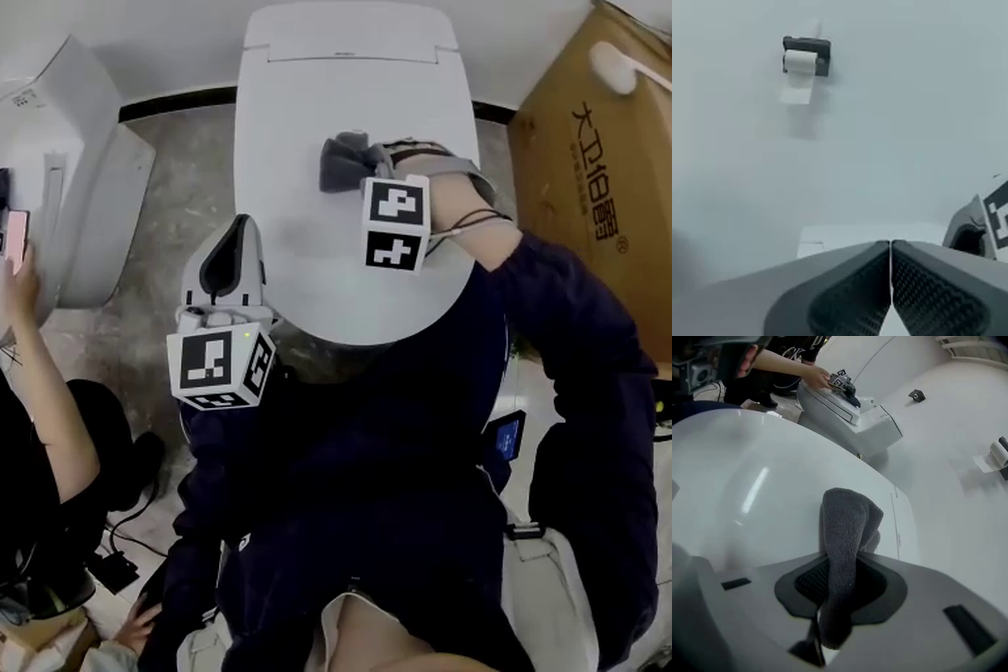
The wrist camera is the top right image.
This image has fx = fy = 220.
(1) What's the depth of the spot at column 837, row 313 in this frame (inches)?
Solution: 2.9 inches.
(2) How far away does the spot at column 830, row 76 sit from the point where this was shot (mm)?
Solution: 777 millimeters.
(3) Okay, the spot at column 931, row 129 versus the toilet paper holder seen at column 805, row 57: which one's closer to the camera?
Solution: The toilet paper holder seen at column 805, row 57.
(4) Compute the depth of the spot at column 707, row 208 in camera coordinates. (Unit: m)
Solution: 0.741 meters.
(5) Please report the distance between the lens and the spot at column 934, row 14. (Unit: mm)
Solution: 803 millimeters.
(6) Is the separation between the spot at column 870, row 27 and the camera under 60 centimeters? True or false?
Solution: False.
